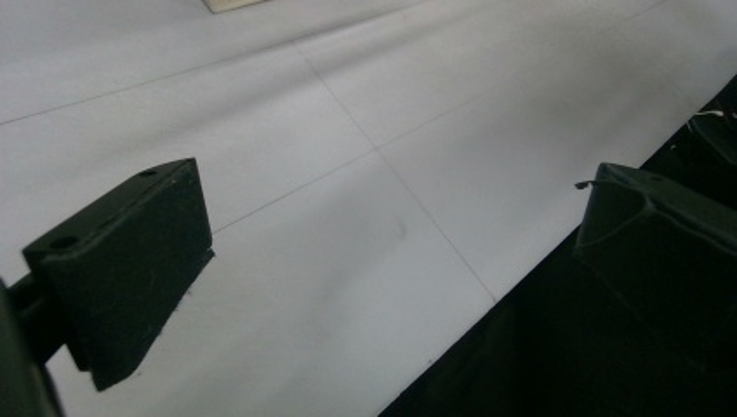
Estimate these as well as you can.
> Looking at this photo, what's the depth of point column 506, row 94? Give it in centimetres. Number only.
27.3
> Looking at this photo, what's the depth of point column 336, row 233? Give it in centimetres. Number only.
18.9
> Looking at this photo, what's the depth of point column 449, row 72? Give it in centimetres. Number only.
26.6
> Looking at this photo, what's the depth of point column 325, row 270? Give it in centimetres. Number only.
17.9
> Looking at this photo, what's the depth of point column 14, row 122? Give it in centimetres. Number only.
16.8
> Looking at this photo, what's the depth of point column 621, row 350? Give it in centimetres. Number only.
20.7
